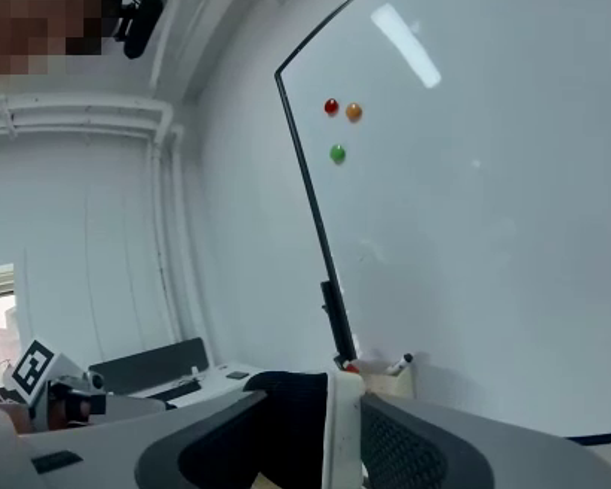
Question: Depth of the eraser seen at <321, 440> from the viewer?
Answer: The camera is 8cm from the eraser seen at <321, 440>.

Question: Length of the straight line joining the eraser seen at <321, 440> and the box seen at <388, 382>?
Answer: 25cm or so.

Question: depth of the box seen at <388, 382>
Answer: Roughly 27cm.

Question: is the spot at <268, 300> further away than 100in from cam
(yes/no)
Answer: no

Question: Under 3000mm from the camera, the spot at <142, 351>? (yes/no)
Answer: yes

